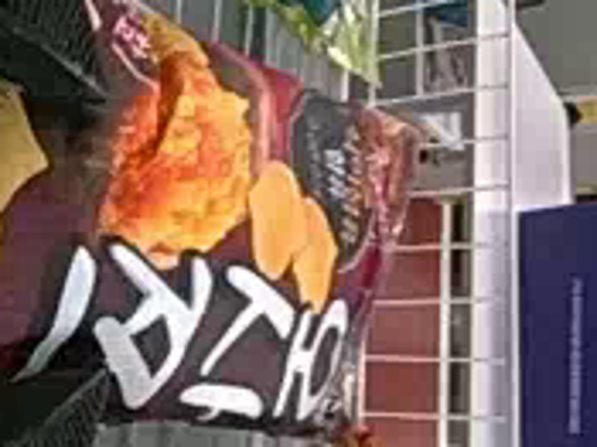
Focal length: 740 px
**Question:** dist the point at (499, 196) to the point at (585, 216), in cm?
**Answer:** 16

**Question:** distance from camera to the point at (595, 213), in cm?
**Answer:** 108

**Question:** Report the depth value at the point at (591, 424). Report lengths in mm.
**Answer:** 1010

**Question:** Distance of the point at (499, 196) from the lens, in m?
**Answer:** 1.04

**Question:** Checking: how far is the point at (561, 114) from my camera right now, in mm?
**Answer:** 1464

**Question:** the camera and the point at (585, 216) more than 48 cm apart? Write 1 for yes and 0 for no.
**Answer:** 1

